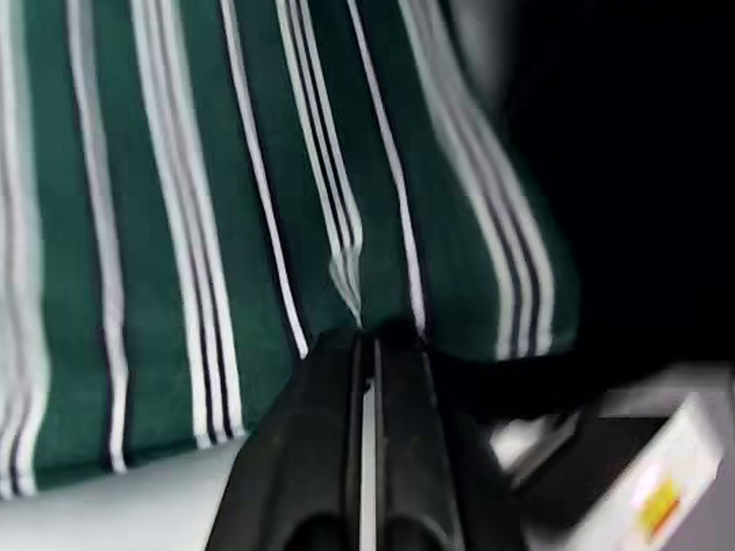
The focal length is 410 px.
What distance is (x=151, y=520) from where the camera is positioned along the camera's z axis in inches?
4.84

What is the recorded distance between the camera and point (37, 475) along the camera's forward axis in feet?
0.397

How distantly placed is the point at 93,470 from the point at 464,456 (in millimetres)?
122

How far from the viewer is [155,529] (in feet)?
0.404

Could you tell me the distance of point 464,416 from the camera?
0.065 m

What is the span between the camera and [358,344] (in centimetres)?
8.0

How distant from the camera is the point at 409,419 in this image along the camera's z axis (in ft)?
0.207

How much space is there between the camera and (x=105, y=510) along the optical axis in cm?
12.1

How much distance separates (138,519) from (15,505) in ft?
0.119

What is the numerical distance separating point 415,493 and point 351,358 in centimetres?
2.7

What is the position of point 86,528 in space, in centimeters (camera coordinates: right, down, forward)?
(-8.5, 7.7, 11.9)

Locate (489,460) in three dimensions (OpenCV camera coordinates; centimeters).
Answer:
(1.8, 2.7, 6.0)

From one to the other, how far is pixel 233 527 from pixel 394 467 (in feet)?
0.074

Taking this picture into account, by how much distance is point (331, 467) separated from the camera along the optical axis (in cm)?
5.7

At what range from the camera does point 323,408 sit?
6.5 centimetres

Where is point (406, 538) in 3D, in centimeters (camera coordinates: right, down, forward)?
(0.5, 3.3, 5.1)
